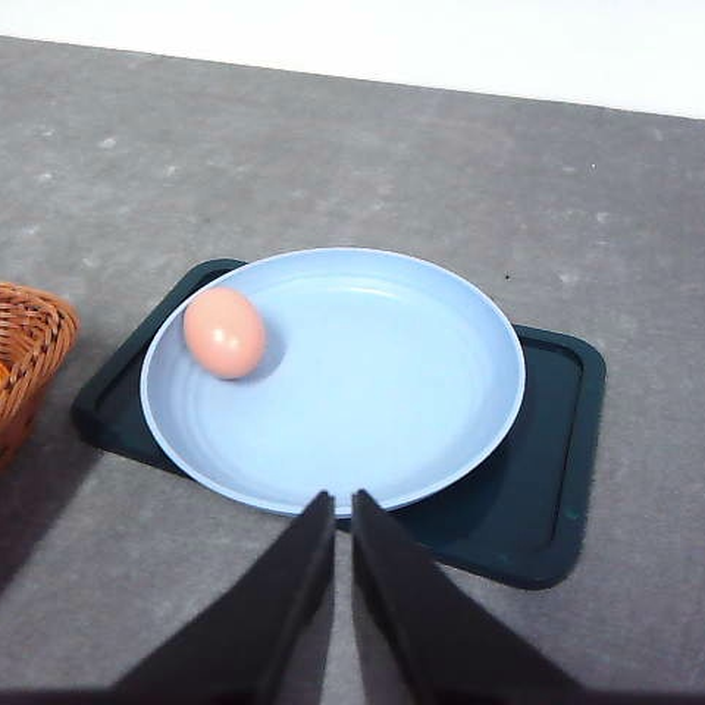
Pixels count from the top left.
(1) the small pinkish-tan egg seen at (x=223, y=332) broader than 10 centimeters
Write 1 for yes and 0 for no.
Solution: 0
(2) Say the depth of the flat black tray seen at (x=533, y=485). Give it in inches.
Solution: About 12.8 inches
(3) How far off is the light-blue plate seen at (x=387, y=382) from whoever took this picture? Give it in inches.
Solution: About 14.6 inches
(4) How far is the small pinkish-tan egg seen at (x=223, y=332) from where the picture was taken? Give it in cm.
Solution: About 35.0 centimeters
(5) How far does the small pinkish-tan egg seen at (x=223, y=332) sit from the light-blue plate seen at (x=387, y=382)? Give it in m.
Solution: About 0.094 meters
